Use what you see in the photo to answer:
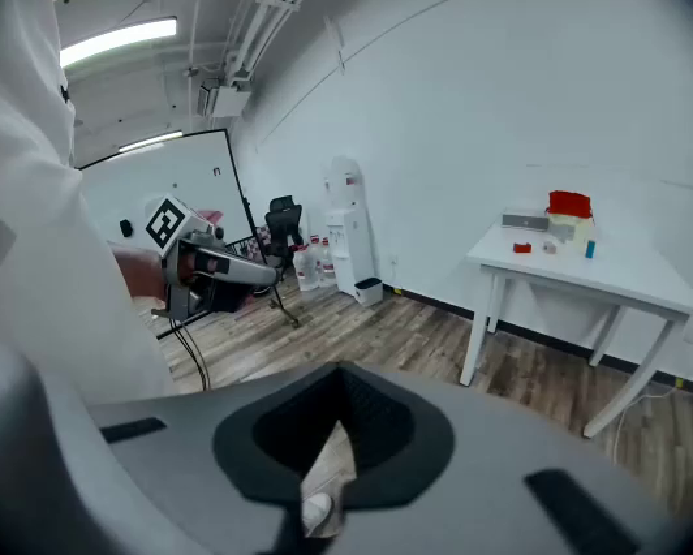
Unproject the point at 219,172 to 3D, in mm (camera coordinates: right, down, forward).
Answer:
(-920, -759, 1164)

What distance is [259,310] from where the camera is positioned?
79.85 inches

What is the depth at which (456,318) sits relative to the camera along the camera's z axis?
1.39 m

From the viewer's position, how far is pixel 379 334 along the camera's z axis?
4.695ft

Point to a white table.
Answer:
(598,284)

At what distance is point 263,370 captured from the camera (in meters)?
1.28

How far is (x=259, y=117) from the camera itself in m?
2.38

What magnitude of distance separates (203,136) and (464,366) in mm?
2176

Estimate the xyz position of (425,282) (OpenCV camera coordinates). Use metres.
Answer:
(0.642, 0.040, 1.550)

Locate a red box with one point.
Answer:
(568, 205)

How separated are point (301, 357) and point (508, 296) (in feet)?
4.77

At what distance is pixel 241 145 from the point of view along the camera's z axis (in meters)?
3.33

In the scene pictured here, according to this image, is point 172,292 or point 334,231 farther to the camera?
point 334,231

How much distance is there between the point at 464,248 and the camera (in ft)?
3.88

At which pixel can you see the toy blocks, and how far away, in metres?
(521, 249), 0.567 metres

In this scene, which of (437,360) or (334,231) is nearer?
(437,360)

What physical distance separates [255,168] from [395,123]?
305.7cm

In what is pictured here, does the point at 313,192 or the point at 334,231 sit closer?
the point at 334,231

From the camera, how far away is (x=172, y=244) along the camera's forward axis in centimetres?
18.9

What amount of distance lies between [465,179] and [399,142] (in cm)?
52.7
